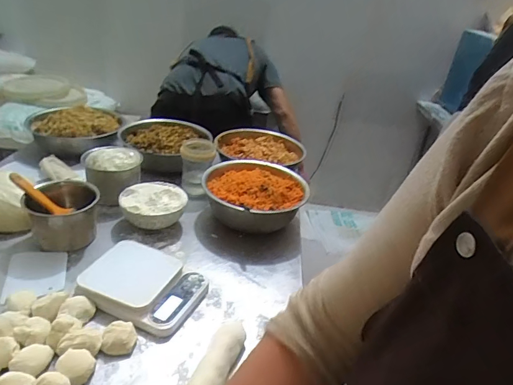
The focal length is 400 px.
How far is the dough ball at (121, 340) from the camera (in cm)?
59.3
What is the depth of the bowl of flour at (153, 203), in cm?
87.1
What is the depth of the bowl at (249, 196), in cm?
93.1
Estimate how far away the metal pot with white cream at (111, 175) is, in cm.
94.0
